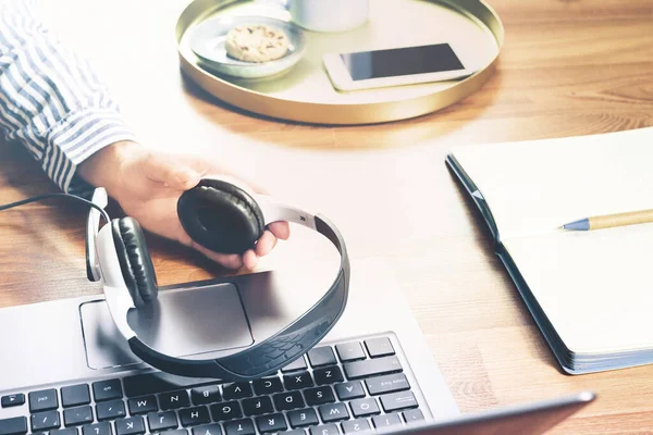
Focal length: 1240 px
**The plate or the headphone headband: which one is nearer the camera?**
the headphone headband

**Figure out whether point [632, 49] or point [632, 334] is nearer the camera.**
point [632, 334]

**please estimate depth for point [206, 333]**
approx. 83.0 cm

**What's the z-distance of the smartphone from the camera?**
approx. 110.0 cm

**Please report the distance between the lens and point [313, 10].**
approx. 115.1 cm

